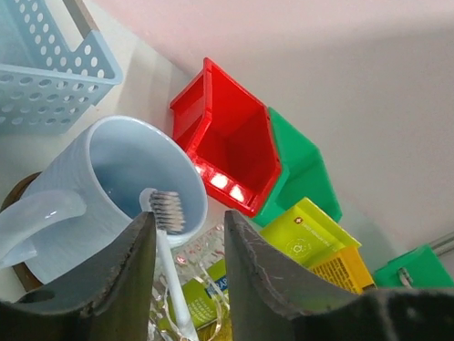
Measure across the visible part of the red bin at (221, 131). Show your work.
Physical span ~ 17.5 cm
Edge pixels: (175, 98), (275, 182)
Apparent span = sqrt((275 - 175)**2 + (182 - 98)**2) = 131 px
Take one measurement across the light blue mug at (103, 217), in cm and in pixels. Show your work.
Physical span ~ 12.4 cm
Edge pixels: (40, 281), (176, 145)
Apparent span = sqrt((176 - 40)**2 + (281 - 145)**2) = 192 px
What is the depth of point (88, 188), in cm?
20.6
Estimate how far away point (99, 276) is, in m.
0.085
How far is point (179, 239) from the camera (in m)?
0.224
